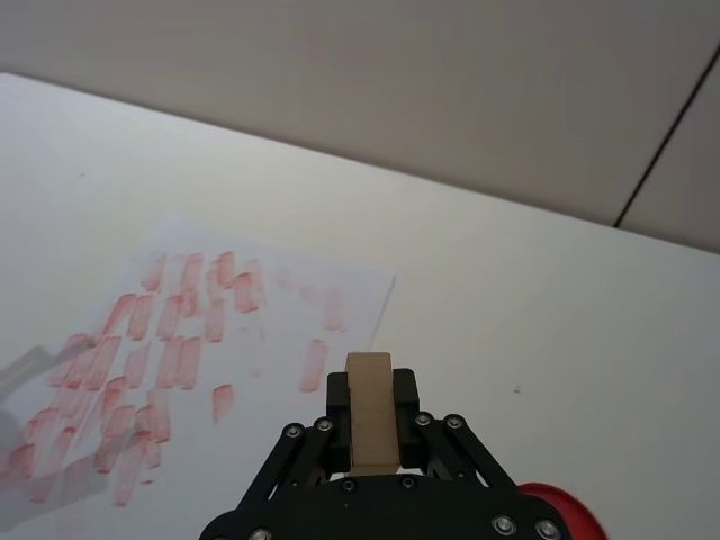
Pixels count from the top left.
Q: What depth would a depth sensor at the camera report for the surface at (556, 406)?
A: 30.0 centimeters.
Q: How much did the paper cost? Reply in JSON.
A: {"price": null, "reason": "The photo can't show what the paper cost."}
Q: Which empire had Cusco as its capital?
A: Cusco was the capital of the Inca Empire.
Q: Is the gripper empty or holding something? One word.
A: Holding
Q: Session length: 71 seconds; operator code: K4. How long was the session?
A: The session lasted 71 seconds.
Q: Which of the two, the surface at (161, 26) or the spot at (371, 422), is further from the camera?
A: The surface at (161, 26).
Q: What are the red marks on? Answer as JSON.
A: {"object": "red marks", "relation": "on", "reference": "white paper"}
